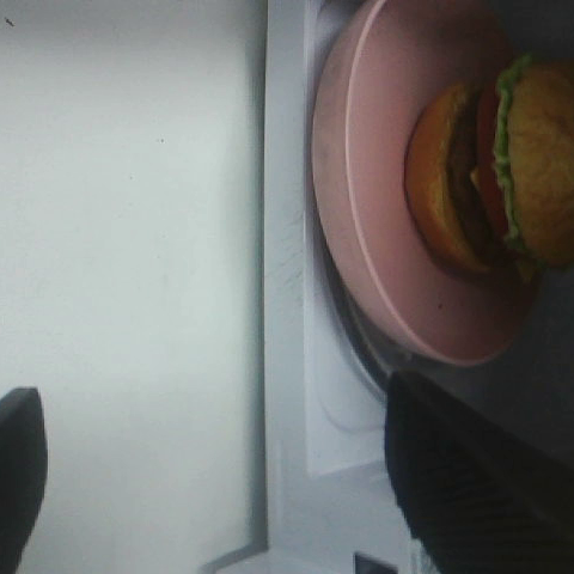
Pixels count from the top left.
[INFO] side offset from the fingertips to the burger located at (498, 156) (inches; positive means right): 5.5
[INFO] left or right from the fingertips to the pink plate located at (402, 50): right
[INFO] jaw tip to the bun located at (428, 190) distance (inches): 9.2
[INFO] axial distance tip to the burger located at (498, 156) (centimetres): 17.4
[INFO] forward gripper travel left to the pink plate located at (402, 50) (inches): 9.1
